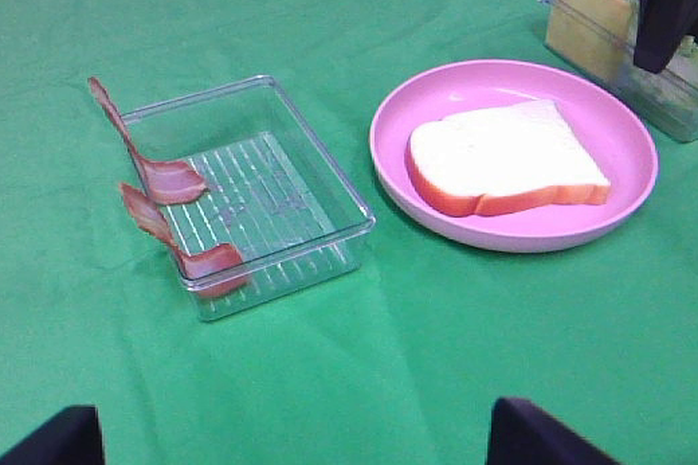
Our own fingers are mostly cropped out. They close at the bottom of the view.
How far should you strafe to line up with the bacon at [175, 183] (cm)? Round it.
9 centimeters to the left to line up with the bacon at [175, 183].
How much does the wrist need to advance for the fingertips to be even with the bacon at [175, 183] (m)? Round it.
The bacon at [175, 183] is 0.42 meters ahead.
